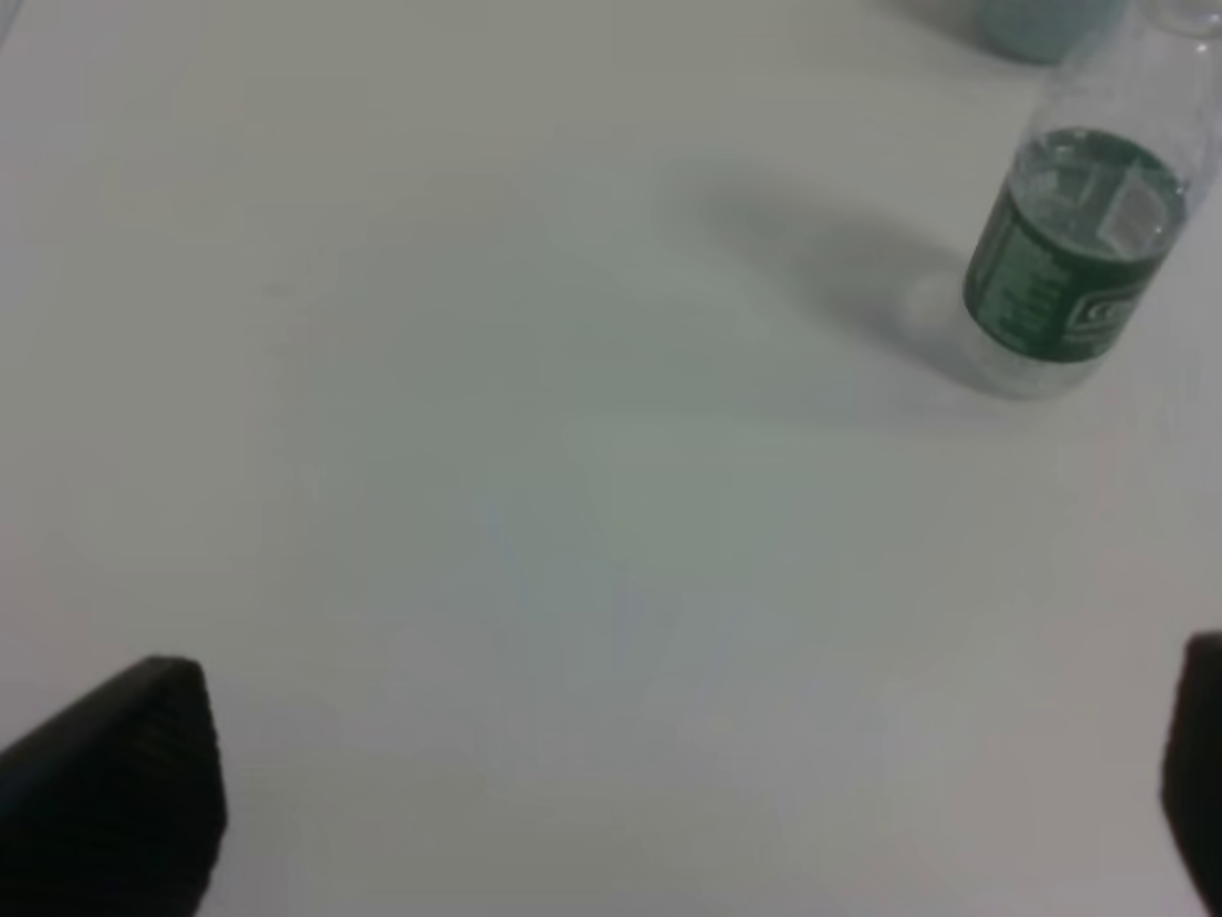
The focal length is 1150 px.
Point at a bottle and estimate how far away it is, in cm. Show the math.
Location: (1070, 258)
Edges: (1020, 141), (1177, 240)
Apparent size = sqrt((1177 - 1020)^2 + (240 - 141)^2) = 186 px
Physical size: about 5.8 cm
Depth = focal length * physical size / apparent size = 1150 * 5.8 / 186 = 35.9 cm
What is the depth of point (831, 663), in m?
0.361
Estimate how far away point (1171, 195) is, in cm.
35.6
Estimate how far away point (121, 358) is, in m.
0.422
